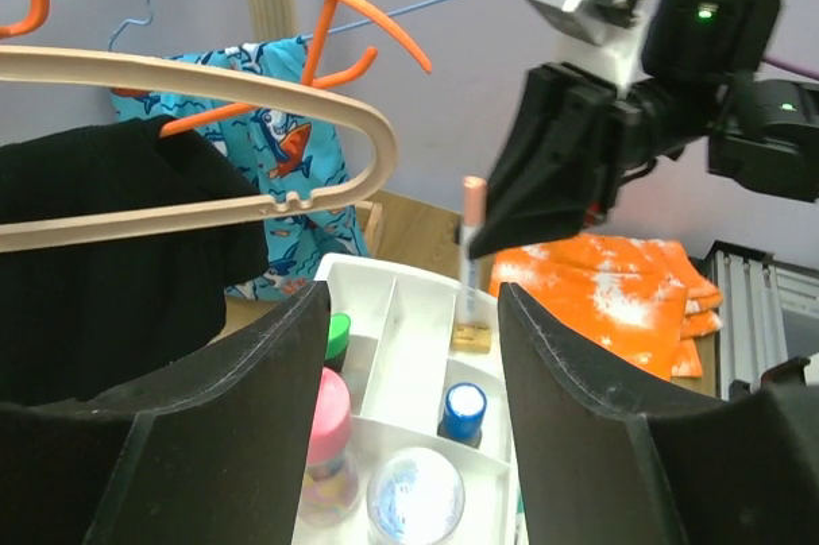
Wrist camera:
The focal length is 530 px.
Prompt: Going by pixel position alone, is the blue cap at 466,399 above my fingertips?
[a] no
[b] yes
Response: a

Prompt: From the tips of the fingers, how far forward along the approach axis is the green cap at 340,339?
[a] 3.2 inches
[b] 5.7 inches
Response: a

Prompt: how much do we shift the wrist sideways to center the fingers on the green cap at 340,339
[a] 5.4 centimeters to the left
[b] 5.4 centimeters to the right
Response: a

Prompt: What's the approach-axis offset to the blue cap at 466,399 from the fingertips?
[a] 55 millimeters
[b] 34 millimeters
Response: a

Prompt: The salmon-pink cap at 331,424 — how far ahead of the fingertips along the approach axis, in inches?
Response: 0.5 inches

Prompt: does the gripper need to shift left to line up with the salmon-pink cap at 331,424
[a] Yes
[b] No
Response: a

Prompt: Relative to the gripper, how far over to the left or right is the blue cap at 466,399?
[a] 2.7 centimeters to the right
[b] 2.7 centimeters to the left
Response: a

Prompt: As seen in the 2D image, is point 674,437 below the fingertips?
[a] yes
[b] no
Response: a

